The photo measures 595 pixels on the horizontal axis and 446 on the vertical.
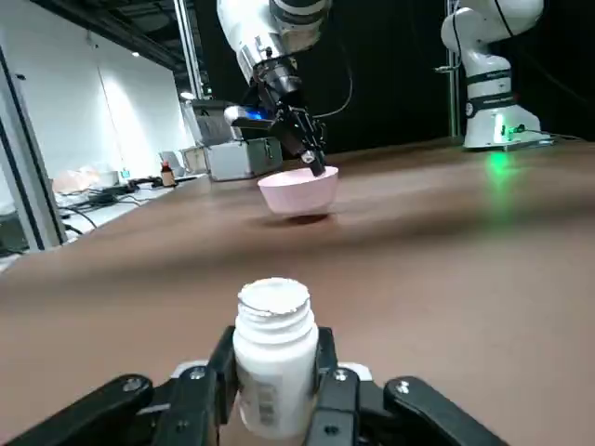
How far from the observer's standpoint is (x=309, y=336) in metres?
0.134

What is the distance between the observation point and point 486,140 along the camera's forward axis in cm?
100.7

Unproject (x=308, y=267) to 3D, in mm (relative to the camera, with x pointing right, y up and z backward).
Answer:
(9, -38, -356)

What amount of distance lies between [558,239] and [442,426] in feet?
1.059

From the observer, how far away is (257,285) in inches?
5.61

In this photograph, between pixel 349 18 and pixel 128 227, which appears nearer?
pixel 128 227

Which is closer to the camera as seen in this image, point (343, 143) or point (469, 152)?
point (469, 152)

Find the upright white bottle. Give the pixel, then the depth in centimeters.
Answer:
(274, 359), 12.7 centimeters

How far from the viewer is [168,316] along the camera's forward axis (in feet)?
0.971

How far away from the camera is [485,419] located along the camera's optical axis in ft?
0.507

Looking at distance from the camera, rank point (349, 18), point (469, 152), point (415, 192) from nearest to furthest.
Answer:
1. point (415, 192)
2. point (469, 152)
3. point (349, 18)

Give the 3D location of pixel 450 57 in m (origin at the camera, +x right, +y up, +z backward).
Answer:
(0.670, 0.758, -1.584)

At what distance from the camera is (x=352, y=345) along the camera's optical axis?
0.221m

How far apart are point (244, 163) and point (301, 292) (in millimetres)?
1073

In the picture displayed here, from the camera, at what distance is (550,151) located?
32.38 inches

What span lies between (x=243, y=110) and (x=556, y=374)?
60.6cm

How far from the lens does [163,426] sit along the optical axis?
80 mm

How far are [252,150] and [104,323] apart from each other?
3.102 feet
